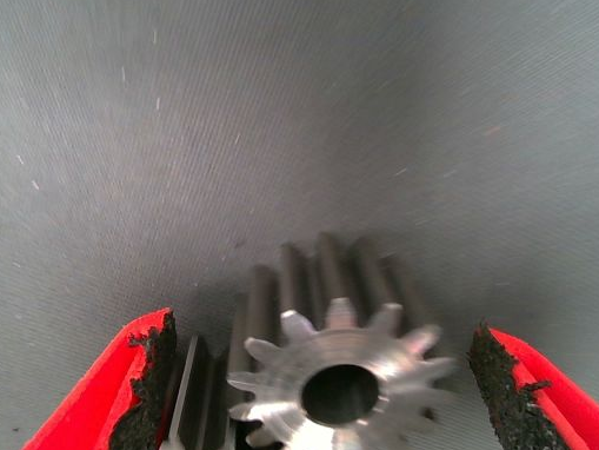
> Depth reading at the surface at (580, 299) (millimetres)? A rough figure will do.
112 millimeters from the camera.
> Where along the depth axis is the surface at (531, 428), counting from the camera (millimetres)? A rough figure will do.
It's roughly 77 millimeters from the lens.
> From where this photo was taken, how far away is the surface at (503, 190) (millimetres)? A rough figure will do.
I'd say 98 millimeters.
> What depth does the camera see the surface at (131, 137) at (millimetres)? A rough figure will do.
It's about 87 millimeters away.
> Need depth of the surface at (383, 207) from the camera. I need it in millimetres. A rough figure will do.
That's 97 millimeters.
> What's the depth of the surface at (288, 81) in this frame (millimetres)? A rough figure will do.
Its depth is about 85 millimeters.
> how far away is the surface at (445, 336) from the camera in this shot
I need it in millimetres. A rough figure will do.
Depth: 114 millimeters.
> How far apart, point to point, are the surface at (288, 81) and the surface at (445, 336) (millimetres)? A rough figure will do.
Close to 72 millimeters.
